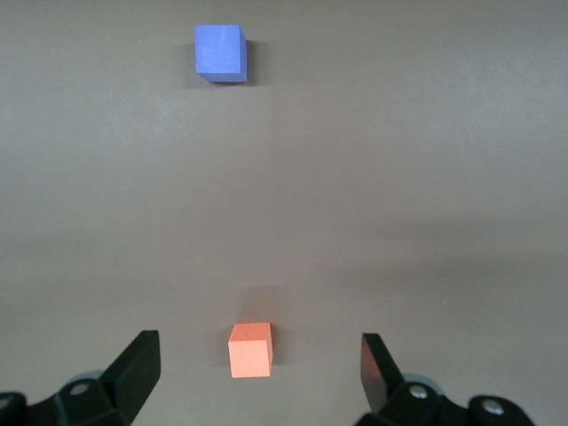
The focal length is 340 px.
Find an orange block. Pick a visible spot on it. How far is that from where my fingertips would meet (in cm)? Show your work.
Where the fingertips would meet: at (263, 339), depth ≈ 16.4 cm
Orange block: at (250, 349), depth ≈ 52.9 cm
Ahead = object depth − fingertip depth = 52.9 − 16.4 = 36.5 cm
Right of the fingertips ≈ -4.4 cm
Down from the fingertips ≈ 14.9 cm
Straight-line distance = √(ahead² + right² + down²) = √(36.5² + (-4.4)² + 14.9²) = 39.7 cm
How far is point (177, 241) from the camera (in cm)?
55.9
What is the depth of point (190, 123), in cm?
52.4
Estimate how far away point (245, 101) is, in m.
0.516
